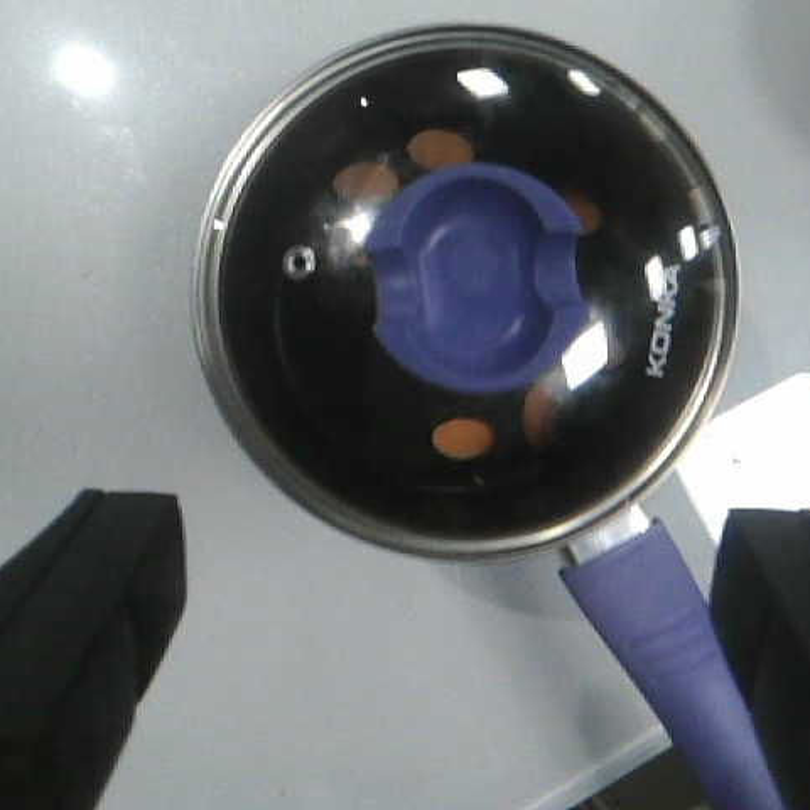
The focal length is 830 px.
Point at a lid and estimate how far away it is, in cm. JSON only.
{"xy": [466, 299], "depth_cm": 21.9}
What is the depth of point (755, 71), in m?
0.359
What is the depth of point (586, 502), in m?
0.264
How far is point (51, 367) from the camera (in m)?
0.344
